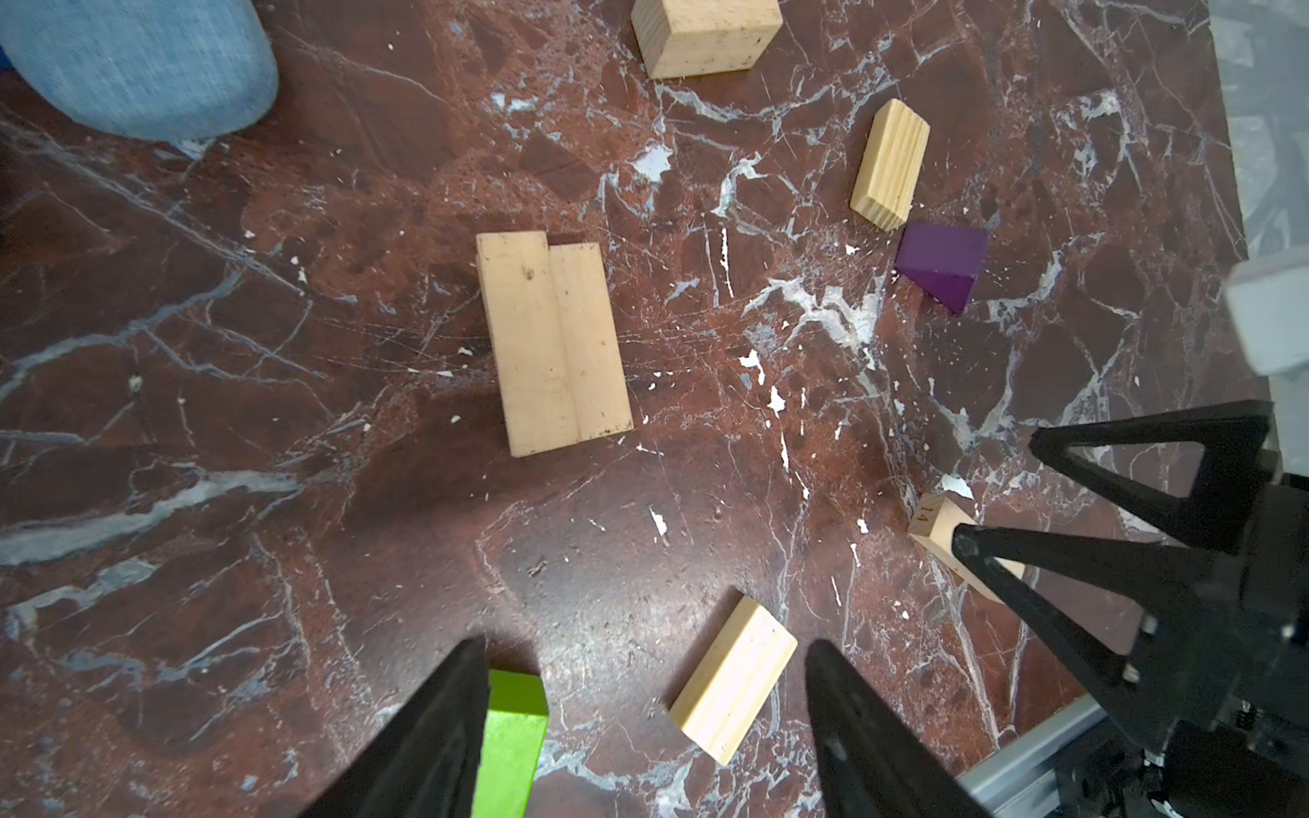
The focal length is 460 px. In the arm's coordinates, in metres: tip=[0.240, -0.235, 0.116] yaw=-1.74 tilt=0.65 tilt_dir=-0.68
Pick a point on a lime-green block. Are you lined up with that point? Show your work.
Lime-green block: pixel (513, 737)
Where the gripper would land if it went straight down: (558, 559)
Offset right in the image ≈ -0.020 m
Offset up in the image ≈ -0.049 m
Image right, in the arm's axes = (cos(yaw), sin(yaw)) = (cos(-1.74), sin(-1.74)) = (-0.168, -0.986)
Image up, in the arm's axes = (-sin(yaw), cos(yaw)) = (0.986, -0.168)
Move = offset right × image right + offset up × image up = -0.020 × (-0.168, -0.986) + (-0.049) × (0.986, -0.168) = (-0.045, 0.028) m
New position = tip + move = (0.240, -0.235) + (-0.045, 0.028) = (0.195, -0.207) m
Distance to move = √((-0.045)² + 0.028²) = 0.053 m
Lined up (within 0.02 m)? 0.053 ≥ 0.02, so no
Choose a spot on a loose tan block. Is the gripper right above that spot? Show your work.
Loose tan block: pixel (733, 681)
Where the gripper would land if it went straight down: (558, 559)
Offset right in the image ≈ 0.075 m
Offset up in the image ≈ -0.052 m
Image right, in the arm's axes = (cos(yaw), sin(yaw)) = (cos(-1.74), sin(-1.74)) = (-0.168, -0.986)
Image up, in the arm's axes = (-sin(yaw), cos(yaw)) = (0.986, -0.168)
Move = offset right × image right + offset up × image up = 0.075 × (-0.168, -0.986) + (-0.052) × (0.986, -0.168) = (-0.064, -0.065) m
New position = tip + move = (0.240, -0.235) + (-0.064, -0.065) = (0.176, -0.300) m
Distance to move = √((-0.064)² + (-0.065)²) = 0.091 m
Lined up (within 0.02 m)? 0.091 ≥ 0.02, so no
